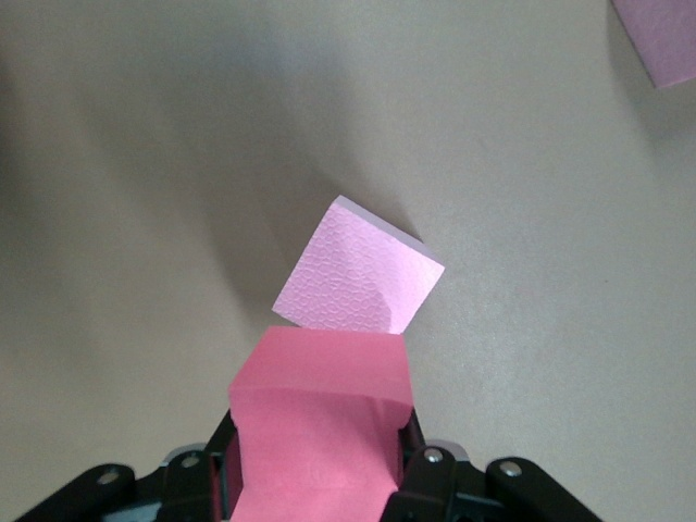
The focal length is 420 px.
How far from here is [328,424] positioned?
5.12 inches

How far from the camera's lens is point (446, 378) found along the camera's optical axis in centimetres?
26.7

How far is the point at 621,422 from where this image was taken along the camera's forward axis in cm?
26.7

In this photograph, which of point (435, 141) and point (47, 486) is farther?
point (47, 486)

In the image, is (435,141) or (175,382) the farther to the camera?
(175,382)

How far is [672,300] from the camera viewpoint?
249mm

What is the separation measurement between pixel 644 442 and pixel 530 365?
0.305 ft

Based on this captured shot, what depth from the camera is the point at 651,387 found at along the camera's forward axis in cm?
26.1

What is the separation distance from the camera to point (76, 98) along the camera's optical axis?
0.789 feet

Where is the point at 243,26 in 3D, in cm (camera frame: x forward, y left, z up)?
(22.9, 5.9, 12.9)

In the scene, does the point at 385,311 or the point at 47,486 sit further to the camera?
the point at 47,486

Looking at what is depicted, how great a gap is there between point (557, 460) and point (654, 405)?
0.229ft

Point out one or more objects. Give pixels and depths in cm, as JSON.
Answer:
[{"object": "pink block", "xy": [360, 281], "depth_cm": 19.2}, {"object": "red block", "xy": [320, 419], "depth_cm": 13.0}]

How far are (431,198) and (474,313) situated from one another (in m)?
0.075

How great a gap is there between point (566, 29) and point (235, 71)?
180 mm

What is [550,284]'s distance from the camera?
251 mm

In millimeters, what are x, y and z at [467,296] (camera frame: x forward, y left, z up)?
(255, -70, -20)

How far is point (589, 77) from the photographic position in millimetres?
226
